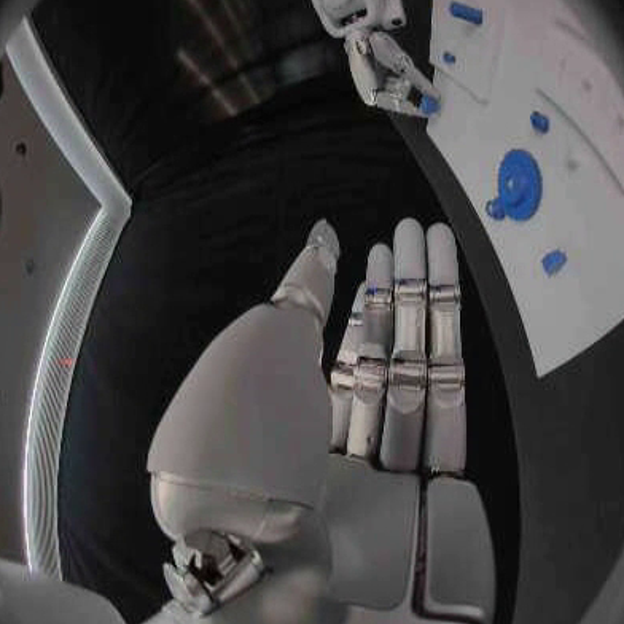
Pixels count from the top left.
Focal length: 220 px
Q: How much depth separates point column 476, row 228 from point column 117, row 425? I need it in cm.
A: about 34 centimeters
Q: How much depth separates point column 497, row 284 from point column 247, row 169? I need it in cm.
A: about 92 centimeters
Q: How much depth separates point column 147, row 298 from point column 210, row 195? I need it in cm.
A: about 25 centimeters
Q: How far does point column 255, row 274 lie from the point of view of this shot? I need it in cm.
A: about 78 centimeters
